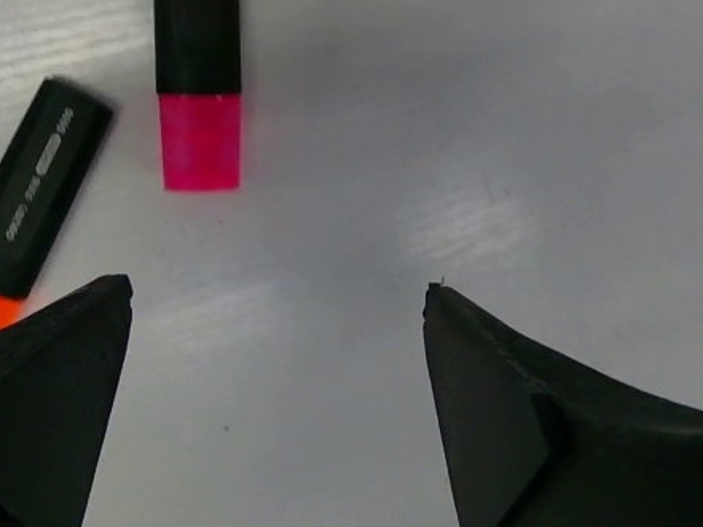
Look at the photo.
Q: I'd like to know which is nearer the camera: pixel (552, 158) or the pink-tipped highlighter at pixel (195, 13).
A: Between the pink-tipped highlighter at pixel (195, 13) and pixel (552, 158), the nearer to the camera turns out to be the pink-tipped highlighter at pixel (195, 13).
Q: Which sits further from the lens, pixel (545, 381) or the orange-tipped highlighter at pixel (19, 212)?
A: Of the orange-tipped highlighter at pixel (19, 212) and pixel (545, 381), the one farther from the camera is the orange-tipped highlighter at pixel (19, 212).
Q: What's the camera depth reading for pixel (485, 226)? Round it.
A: From the lens, pixel (485, 226) is about 25 cm away.
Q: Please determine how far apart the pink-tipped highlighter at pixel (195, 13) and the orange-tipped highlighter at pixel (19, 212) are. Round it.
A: Going straight from the pink-tipped highlighter at pixel (195, 13) to the orange-tipped highlighter at pixel (19, 212) covers 8 cm.
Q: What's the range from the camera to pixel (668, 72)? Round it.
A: The camera depth at pixel (668, 72) is 24 cm.
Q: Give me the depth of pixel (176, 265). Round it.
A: From the lens, pixel (176, 265) is about 23 cm away.
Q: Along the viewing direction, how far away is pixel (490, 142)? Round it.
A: Seen from the camera, pixel (490, 142) lies at a depth of 24 cm.
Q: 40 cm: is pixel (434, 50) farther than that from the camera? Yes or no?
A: no
